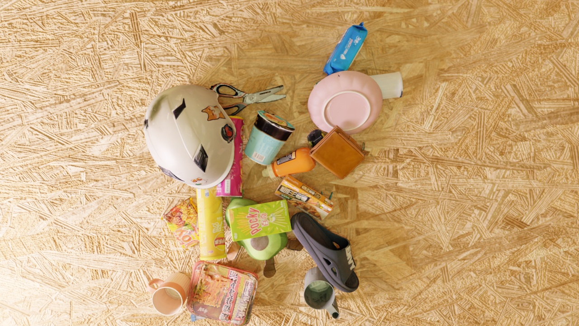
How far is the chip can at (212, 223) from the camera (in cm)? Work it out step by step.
Opposite edges: (209, 188), (213, 260)
Physical size parallel to the image plane ≈ 19.5 cm
Size in the image = √((213 − 209)² + (260 − 188)²) = 72 px
Focal length ≈ 420 px
Distance = focal length × physical size ÷ size in the image = 420 × 19.5 ÷ 72 = 113.8 cm
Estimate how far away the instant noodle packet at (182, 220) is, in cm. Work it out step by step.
Opposite edges: (175, 205), (198, 243)
Physical size parallel to the image plane ≈ 12.5 cm
Size in the image = √((198 − 175)² + (243 − 205)²) = 44 px
Distance = focal length × physical size ÷ size in the image = 420 × 12.5 ÷ 44 = 119.3 cm
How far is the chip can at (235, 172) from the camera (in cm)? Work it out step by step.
Opposite edges: (230, 115), (229, 196)
Physical size parallel to the image plane ≈ 21.5 cm
Size in the image = √((230 − 229)² + (196 − 115)²) = 81 px
Distance = focal length × physical size ÷ size in the image = 420 × 21.5 ÷ 81 = 111.5 cm
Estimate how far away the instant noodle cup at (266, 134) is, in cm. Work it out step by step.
Opposite edges: (279, 116), (251, 159)
Physical size parallel to the image plane ≈ 13.6 cm
Size in the image = √((279 − 251)² + (159 − 116)²) = 51 px
Distance = focal length × physical size ÷ size in the image = 420 × 13.6 ÷ 51 = 112.0 cm
